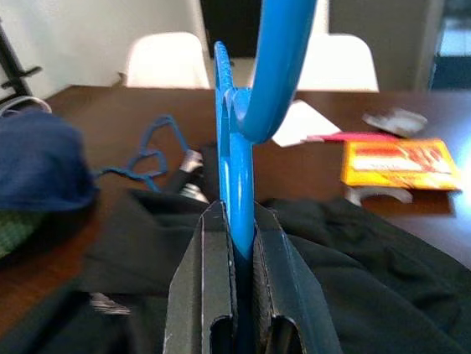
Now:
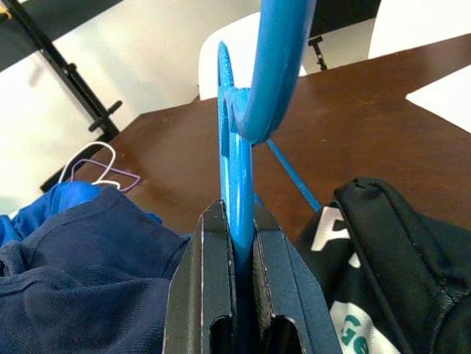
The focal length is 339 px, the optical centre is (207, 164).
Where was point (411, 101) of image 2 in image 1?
hidden
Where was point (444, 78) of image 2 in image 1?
hidden
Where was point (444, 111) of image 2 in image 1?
hidden
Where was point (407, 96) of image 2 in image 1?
hidden
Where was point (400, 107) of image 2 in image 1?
hidden
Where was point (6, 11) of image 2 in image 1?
out of view
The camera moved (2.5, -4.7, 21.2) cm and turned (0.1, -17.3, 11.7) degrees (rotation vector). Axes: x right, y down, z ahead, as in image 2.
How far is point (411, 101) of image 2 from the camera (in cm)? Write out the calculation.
Match in image 1: hidden, so can't triangulate
Depth ≈ 35.8 cm
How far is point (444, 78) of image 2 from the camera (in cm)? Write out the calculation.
Match in image 1: hidden, so can't triangulate
Depth ≈ 35.9 cm
